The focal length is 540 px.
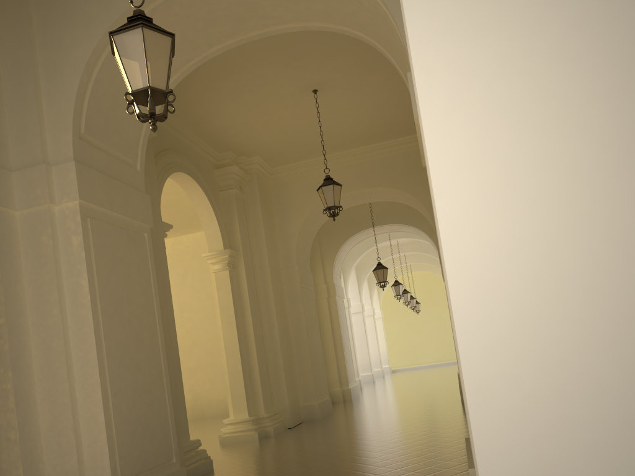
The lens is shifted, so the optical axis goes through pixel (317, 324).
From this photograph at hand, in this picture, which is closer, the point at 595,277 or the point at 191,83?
the point at 595,277

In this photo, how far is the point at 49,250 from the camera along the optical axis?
573cm

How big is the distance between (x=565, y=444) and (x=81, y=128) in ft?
21.8

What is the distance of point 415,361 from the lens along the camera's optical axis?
130 feet

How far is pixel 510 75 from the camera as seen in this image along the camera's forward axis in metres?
0.43

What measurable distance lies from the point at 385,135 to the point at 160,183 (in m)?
5.83

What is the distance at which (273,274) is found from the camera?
43.9 ft

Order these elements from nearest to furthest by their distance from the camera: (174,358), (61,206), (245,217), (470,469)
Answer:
(470,469), (61,206), (174,358), (245,217)

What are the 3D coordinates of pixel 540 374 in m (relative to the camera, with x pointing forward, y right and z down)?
(0.42, 0.17, 0.04)

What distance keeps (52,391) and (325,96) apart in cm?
773

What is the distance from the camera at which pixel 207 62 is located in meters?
8.89

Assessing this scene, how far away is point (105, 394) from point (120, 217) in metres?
2.16

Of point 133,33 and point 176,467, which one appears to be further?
point 176,467

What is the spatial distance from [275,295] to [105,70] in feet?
25.1

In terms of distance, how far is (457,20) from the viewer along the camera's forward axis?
0.44 meters

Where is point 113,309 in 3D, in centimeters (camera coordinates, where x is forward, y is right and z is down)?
(608, -228, -17)

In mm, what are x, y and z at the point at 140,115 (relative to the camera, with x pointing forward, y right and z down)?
(3774, -1230, -1453)

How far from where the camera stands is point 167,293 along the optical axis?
8841 millimetres

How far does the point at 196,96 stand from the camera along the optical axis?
9.92 meters

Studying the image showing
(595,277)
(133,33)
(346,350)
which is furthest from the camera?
(346,350)

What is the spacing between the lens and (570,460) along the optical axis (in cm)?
41

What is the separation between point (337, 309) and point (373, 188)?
5576 millimetres
